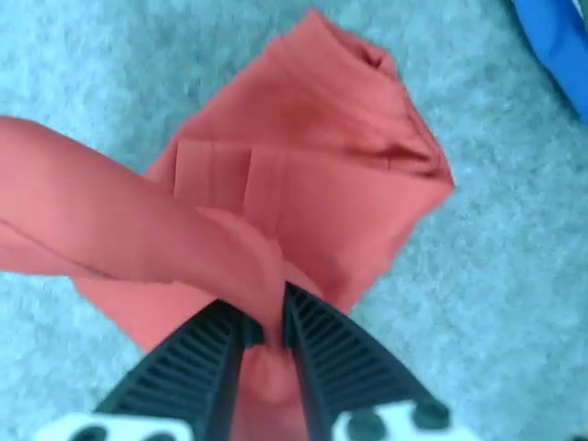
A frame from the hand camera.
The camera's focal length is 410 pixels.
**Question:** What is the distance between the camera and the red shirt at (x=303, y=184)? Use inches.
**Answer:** Somewhere near 7.4 in.

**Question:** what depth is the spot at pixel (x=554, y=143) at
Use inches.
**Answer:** Its depth is about 8.3 in.

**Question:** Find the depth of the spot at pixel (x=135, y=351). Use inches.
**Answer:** Close to 8.8 in.

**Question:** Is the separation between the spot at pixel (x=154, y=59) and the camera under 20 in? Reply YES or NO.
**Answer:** YES.

